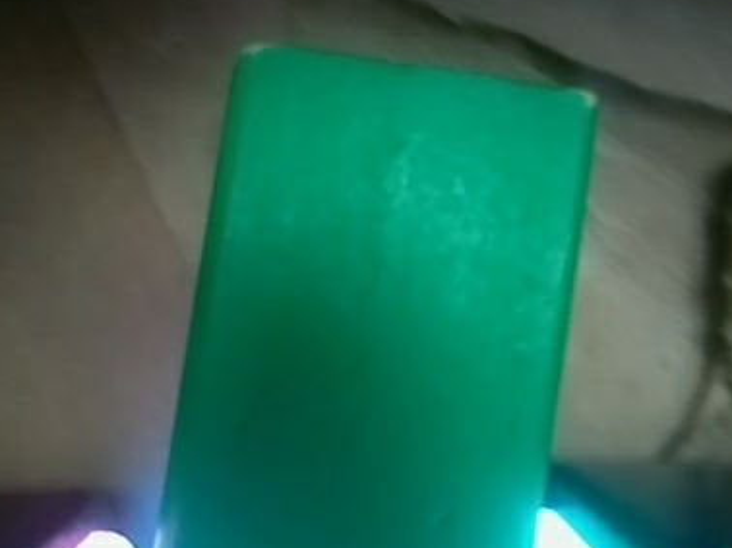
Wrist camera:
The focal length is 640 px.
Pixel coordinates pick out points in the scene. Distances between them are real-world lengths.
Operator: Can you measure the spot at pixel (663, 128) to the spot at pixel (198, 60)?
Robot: Best guess: 6.2cm.
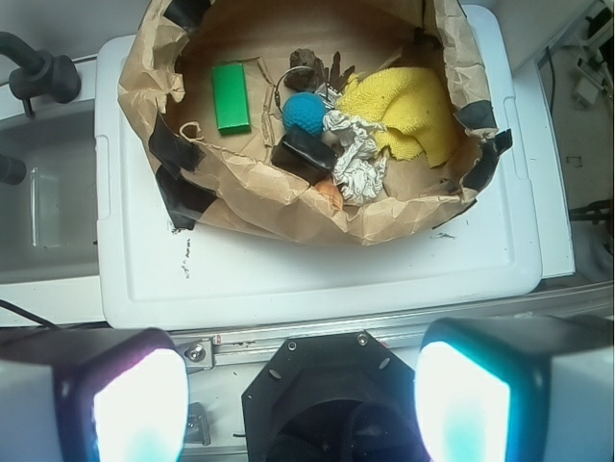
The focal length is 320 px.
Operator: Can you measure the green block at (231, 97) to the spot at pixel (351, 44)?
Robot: Best guess: 13.0cm.
